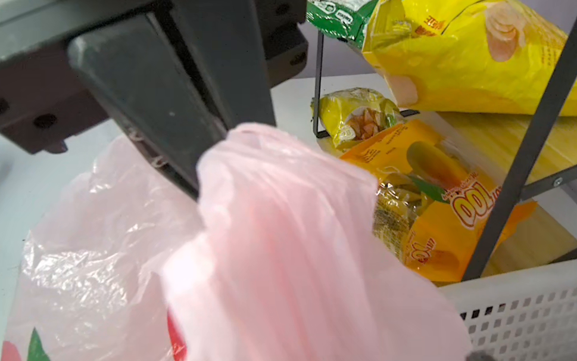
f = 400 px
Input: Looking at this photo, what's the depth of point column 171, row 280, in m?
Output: 0.075 m
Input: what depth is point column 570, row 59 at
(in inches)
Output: 7.0 in
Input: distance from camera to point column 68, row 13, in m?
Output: 0.102 m
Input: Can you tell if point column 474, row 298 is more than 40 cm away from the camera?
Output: No
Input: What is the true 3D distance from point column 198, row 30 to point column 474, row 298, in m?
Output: 0.247 m
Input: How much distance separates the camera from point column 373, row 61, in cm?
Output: 23.1 cm
